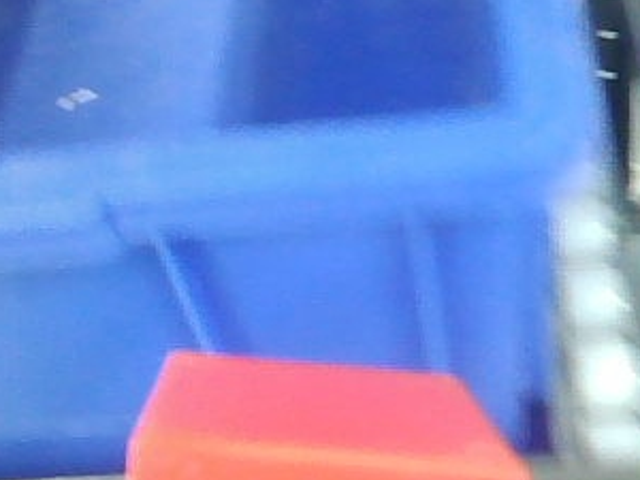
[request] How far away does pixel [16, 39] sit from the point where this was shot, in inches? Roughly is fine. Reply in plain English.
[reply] In camera coordinates, pixel [16, 39] has a depth of 24 inches.
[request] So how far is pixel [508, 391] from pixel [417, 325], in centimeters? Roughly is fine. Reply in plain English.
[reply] The distance of pixel [508, 391] from pixel [417, 325] is about 5 centimeters.
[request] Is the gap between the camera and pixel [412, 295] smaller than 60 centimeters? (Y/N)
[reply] Y.
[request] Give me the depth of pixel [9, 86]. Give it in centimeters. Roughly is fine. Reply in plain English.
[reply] The depth of pixel [9, 86] is 58 centimeters.
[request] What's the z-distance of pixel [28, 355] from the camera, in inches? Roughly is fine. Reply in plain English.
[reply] Relative to the camera, pixel [28, 355] sits at a depth of 13 inches.
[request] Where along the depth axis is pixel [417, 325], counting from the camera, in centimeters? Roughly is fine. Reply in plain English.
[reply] In camera coordinates, pixel [417, 325] has a depth of 32 centimeters.
